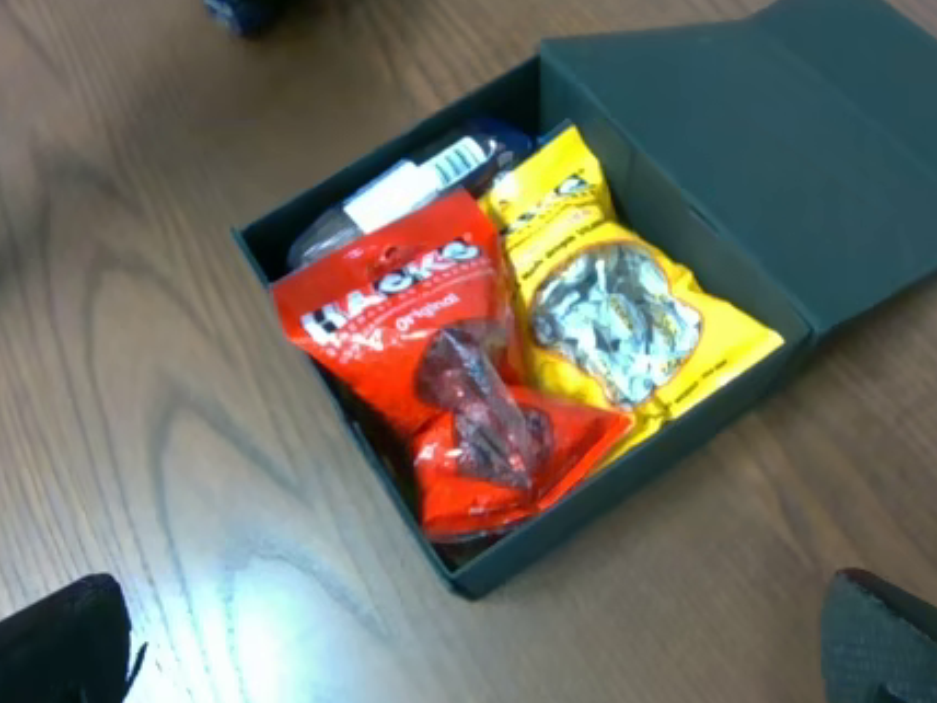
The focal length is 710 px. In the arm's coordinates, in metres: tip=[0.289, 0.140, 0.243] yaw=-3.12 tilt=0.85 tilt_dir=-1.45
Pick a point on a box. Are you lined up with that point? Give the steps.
Box: at (824, 156)
Going straight down, the gripper lands at: (522, 666)
Offset right in the image ≈ 0.165 m
Offset up in the image ≈ 0.249 m
Image right, in the arm's axes = (cos(yaw), sin(yaw)) = (cos(-3.12), sin(-3.12)) = (-1.000, -0.022)
Image up, in the arm's axes = (-sin(yaw), cos(yaw)) = (0.022, -1.000)
Move = offset right × image right + offset up × image up = 0.165 × (-1.000, -0.022) + 0.249 × (0.022, -1.000) = (-0.160, -0.253) m
Target = tip + move = (0.289, 0.140) + (-0.160, -0.253) = (0.129, -0.113) m
Distance to move = √((-0.160)² + (-0.253)²) = 0.299 m
Lined up (within 0.02 m)? 0.299 ≥ 0.02, so no
